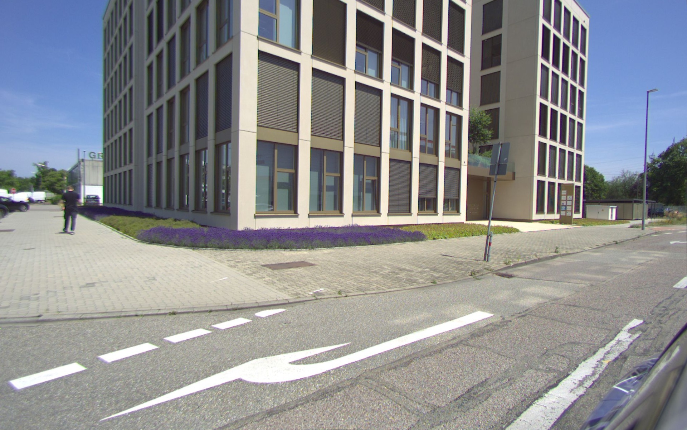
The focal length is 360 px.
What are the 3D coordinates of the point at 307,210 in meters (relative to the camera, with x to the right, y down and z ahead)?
(-1.45, -0.01, 16.25)

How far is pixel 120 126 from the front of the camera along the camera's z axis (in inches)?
1342

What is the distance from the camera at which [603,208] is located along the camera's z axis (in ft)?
146

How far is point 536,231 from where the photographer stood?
71.0 ft

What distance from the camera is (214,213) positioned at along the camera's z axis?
52.2 ft

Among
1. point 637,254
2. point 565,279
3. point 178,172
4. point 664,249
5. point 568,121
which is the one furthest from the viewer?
point 568,121

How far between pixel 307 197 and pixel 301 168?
50.8 inches

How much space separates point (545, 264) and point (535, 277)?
231cm

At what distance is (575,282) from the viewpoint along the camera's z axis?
25.8 feet

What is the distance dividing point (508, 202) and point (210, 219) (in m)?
28.8

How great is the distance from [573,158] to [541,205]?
9.42 metres

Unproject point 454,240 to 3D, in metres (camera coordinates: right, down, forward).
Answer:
(5.12, 1.25, 15.70)

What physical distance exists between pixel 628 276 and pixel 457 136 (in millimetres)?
17882

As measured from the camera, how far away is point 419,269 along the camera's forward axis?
9.18 meters

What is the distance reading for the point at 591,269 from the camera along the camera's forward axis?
378 inches

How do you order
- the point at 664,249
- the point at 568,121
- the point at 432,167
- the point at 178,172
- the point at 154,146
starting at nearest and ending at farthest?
the point at 664,249
the point at 178,172
the point at 432,167
the point at 154,146
the point at 568,121

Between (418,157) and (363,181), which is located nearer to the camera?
(363,181)

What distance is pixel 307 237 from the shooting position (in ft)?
38.8

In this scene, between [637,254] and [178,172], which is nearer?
[637,254]

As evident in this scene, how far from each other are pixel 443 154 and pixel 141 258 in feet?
62.3

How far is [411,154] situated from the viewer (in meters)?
21.0

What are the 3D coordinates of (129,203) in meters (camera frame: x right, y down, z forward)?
(-18.95, -0.64, 32.18)

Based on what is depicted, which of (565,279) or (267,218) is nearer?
(565,279)
